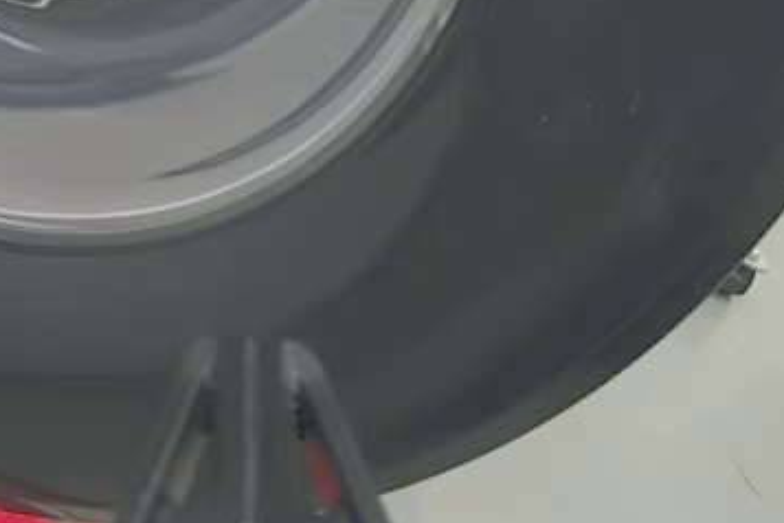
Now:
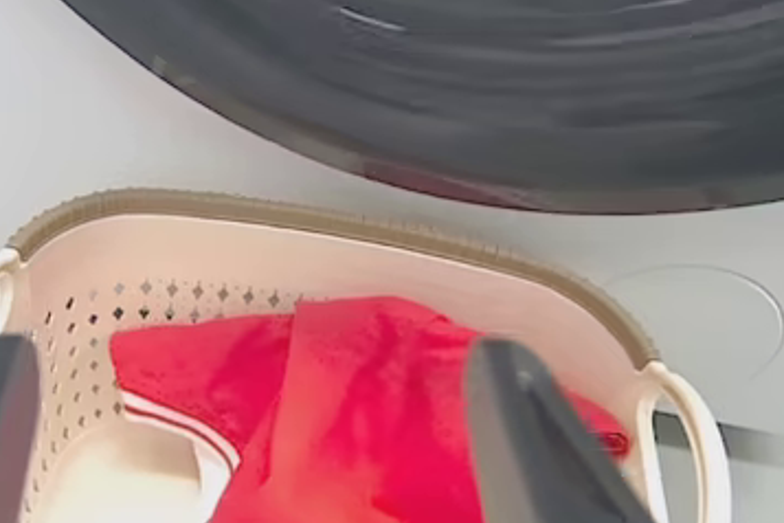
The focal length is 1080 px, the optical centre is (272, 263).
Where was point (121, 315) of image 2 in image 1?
out of view
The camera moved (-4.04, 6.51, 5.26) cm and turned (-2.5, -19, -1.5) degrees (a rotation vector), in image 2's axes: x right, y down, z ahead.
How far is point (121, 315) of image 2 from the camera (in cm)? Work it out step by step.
Same point in image 1: out of view, so can't triangulate
Depth by eye ~ 51.0 cm
